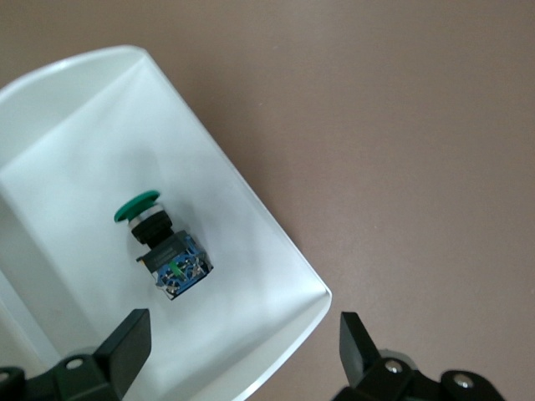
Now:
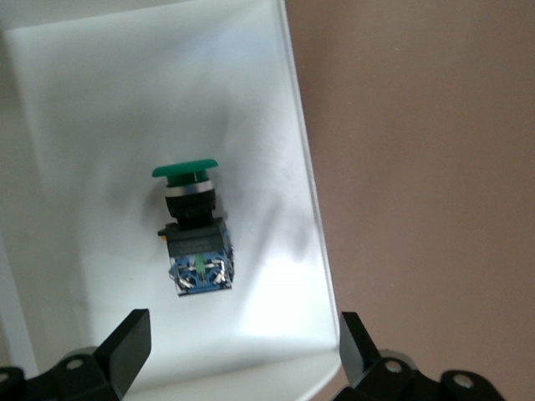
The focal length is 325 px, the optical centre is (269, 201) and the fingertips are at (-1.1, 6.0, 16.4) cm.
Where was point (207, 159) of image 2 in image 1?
[148, 191]
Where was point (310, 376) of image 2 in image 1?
[309, 321]
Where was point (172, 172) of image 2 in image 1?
[126, 211]
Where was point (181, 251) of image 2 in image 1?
[157, 265]
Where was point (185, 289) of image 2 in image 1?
[174, 293]
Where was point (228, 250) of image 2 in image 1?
[193, 249]
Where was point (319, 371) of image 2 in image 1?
[314, 312]
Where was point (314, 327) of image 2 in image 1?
[299, 282]
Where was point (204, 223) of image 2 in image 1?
[165, 237]
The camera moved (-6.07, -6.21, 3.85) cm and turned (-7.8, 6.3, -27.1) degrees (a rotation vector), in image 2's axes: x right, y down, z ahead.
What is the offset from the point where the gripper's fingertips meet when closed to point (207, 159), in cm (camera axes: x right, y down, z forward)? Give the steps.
Match in image 1: (148, 191)
Lens distortion: small
With the camera's turn undone = (148, 191) rotated by (7.8, -6.3, 27.1) degrees = (133, 79)
Shift in y = 79 − 159 = -80 px
Pixels from centre = 79 − 201 = -122 px
Depth = (focal length × move down − pixels from centre × move ahead) ÷ shift = (325 × (-6.21) − (-122) × 3.85) ÷ (-80) = (-2018.25 − (-469.7)) ÷ (-80) = -1548.55 ÷ (-80) = 19.4 cm
Right of the camera = (x − centre x) × depth ÷ focal length = (207 − 269) × 19.4 ÷ 325 = -3.7 cm
Down from the camera = (y − centre y) × depth ÷ focal length = (159 − 201) × 19.4 ÷ 325 = -2.5 cm
Offset = (right, down, depth) − fingertips = (-3.7, -2.5, 19.4) − (-1.1, 6.0, 16.4) = (-2.6, -8.5, 3.0) cm
Is that point where the fingertips would close? no
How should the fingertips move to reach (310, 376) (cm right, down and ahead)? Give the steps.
Match in image 1: (309, 321)
Lens distortion: small
With the camera's turn undone = (309, 321) rotated by (7.8, -6.3, 27.1) degrees = (227, 271)
Shift in y = 271 − 376 = -105 px
Pixels from centre = 271 − 201 = 70 px
Depth = (focal length × move down − pixels from centre × move ahead) ÷ shift = (325 × (-6.21) − 70 × 3.85) ÷ (-105) = (-2018.25 − 269.5) ÷ (-105) = -2287.75 ÷ (-105) = 21.8 cm
Right of the camera ≈ 2.8 cm
Down from the camera ≈ 11.9 cm
Offset = (right, down, depth) − fingertips = (2.8, 11.9, 21.8) − (-1.1, 6.0, 16.4) = (3.9, 5.9, 5.4) cm
Is that point where the fingertips would close? no
